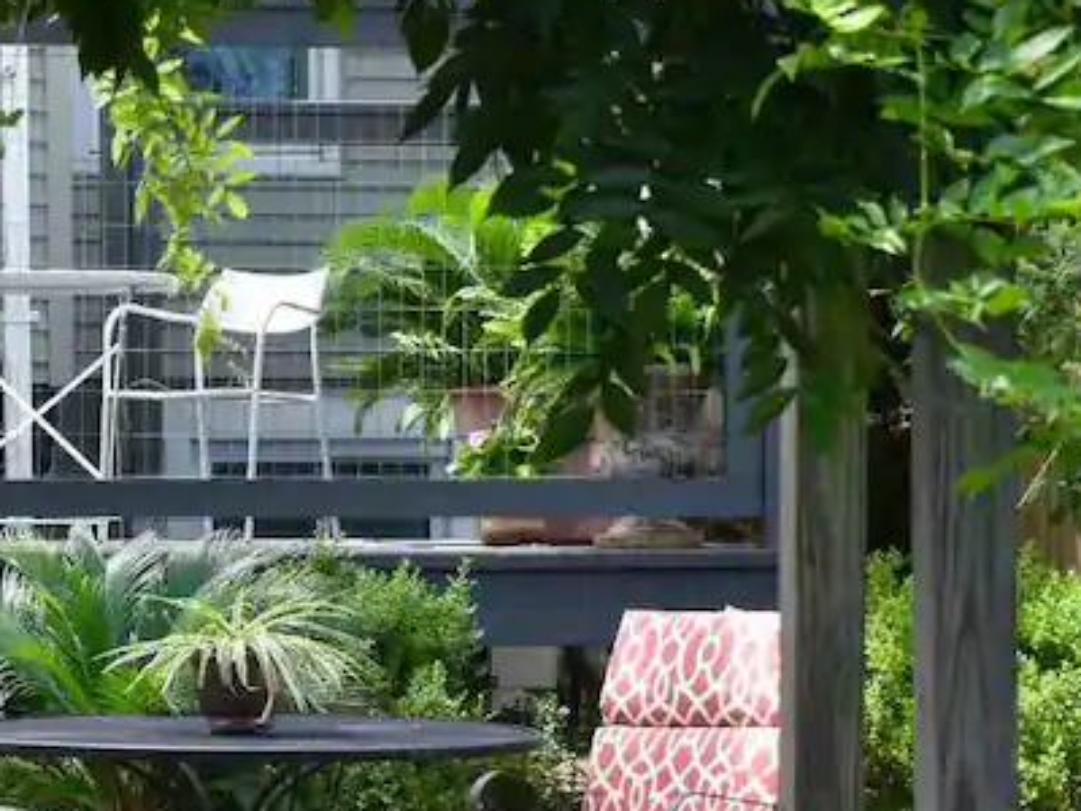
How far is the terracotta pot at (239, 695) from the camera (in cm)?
645.3
